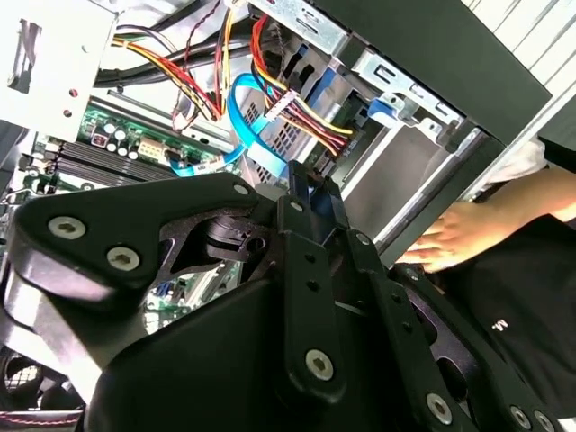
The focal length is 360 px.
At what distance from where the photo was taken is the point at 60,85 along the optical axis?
14.5 cm

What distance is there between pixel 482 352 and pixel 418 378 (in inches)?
1.39

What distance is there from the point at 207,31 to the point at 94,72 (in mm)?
169

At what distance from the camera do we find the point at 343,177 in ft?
0.744

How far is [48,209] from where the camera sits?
7.0 centimetres

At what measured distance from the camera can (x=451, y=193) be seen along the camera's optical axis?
0.234m

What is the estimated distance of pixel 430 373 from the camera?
0.074 metres

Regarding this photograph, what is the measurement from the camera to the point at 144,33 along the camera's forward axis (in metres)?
0.263

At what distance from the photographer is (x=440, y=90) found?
0.183 m

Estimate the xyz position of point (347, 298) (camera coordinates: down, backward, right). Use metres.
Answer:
(0.025, -0.106, 0.018)

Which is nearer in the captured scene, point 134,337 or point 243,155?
point 134,337

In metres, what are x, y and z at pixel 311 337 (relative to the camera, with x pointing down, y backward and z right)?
(0.024, -0.070, 0.005)

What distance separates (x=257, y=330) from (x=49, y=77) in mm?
138

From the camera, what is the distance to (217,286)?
462 mm

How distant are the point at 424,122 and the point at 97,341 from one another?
202 mm

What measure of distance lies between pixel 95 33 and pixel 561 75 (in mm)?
495

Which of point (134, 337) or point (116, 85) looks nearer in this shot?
point (134, 337)

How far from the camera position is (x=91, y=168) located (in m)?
0.317

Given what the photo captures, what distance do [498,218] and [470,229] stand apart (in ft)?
0.142

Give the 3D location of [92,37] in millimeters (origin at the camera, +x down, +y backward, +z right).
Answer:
(-69, -138, -76)

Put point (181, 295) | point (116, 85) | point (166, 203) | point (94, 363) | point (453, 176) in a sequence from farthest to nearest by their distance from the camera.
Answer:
point (181, 295)
point (116, 85)
point (453, 176)
point (166, 203)
point (94, 363)

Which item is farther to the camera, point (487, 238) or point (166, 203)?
point (487, 238)

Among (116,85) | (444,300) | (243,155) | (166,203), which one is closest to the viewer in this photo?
(166,203)
